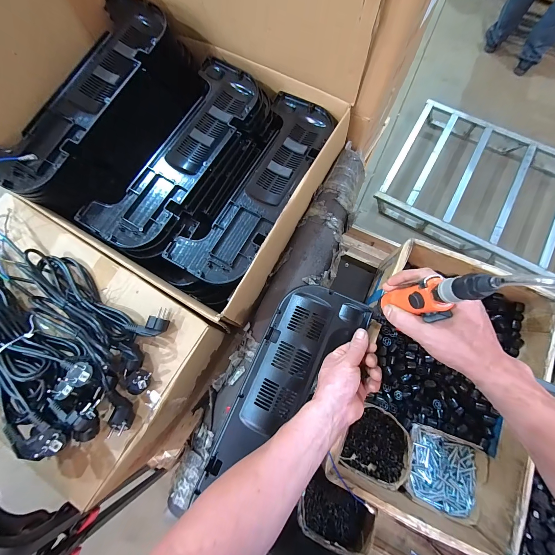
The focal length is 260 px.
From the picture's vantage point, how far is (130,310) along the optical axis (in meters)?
0.504

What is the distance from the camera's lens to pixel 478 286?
0.739 ft

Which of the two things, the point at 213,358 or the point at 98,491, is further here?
the point at 213,358

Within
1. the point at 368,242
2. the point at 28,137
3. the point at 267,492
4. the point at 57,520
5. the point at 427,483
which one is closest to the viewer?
the point at 267,492

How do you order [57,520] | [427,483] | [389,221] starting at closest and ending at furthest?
[57,520]
[427,483]
[389,221]

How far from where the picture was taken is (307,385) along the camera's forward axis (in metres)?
0.462

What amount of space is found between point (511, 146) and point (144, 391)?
229.0 cm

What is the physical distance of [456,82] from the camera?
1.814 meters

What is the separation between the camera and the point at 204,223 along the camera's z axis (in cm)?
58.2

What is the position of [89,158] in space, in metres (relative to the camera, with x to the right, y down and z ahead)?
(-0.366, -0.231, 0.509)

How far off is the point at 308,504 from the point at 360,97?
90.2 centimetres

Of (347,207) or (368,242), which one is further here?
(368,242)

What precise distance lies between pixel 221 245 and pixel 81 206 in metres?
0.294

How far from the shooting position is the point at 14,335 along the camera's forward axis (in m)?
0.458

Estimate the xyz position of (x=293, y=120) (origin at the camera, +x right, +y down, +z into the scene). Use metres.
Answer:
(0.037, -0.368, 0.614)

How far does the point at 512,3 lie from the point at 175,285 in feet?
8.890

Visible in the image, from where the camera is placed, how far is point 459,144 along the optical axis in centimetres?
164.4

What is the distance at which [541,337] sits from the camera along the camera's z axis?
1.829 feet

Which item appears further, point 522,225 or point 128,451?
point 522,225

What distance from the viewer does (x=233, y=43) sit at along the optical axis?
603mm

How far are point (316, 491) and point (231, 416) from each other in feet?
1.110

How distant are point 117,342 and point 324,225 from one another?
469 millimetres

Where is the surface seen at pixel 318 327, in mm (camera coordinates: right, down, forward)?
(76, 92, 482)
